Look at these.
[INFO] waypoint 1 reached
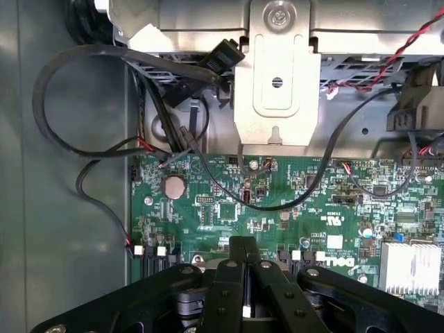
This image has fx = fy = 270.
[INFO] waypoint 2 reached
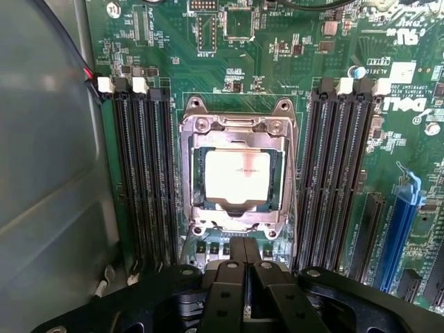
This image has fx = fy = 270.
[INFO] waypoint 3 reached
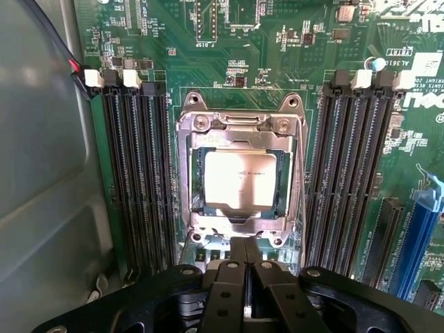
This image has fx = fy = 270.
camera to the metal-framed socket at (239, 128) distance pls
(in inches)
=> 6.1
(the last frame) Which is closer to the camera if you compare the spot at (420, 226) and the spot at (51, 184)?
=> spot at (51, 184)
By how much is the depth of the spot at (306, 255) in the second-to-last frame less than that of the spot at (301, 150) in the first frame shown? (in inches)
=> 1.8
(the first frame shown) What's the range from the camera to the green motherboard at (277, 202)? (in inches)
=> 9.5
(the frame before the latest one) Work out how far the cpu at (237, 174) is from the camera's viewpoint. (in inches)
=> 7.1
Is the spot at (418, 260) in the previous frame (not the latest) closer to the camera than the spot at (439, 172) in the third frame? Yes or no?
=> no
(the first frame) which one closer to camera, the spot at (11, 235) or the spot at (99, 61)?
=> spot at (11, 235)
